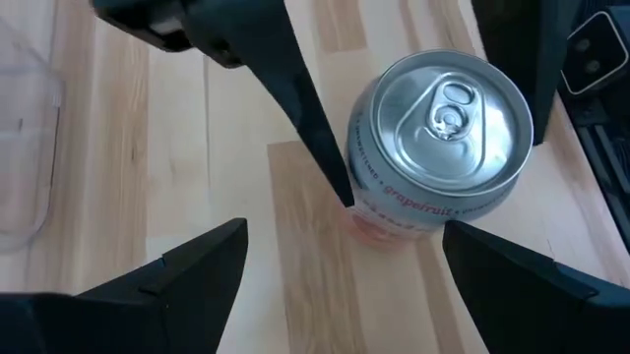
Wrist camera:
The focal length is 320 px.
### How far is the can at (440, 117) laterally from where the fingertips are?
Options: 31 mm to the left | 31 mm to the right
31 mm to the right

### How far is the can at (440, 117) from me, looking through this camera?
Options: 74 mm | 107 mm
107 mm

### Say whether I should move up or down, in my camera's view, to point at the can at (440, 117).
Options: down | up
up

